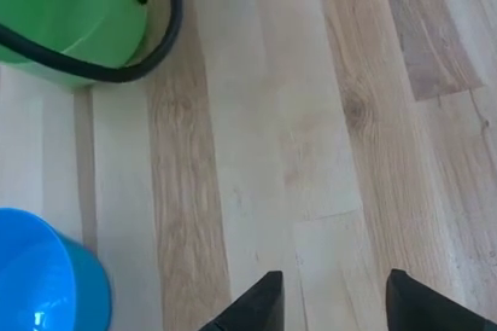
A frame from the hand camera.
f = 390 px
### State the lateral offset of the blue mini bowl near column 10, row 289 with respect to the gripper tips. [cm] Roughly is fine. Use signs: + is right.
-21

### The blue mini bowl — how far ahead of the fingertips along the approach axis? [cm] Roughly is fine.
13

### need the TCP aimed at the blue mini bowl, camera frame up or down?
down

